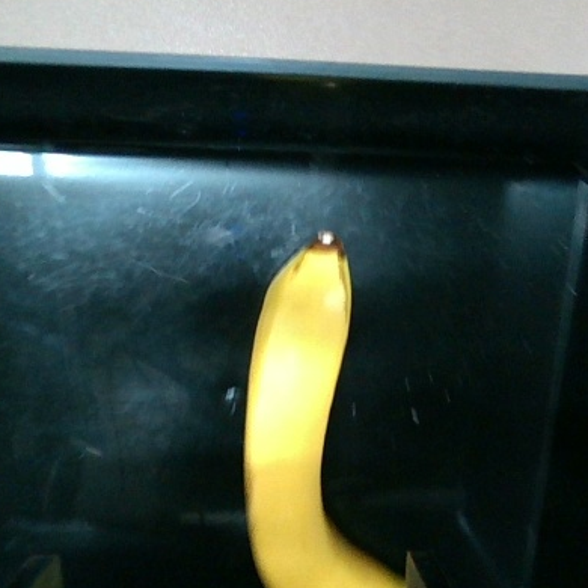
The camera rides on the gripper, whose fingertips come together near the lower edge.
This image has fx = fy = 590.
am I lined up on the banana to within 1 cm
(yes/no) no
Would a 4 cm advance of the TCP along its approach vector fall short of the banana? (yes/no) yes
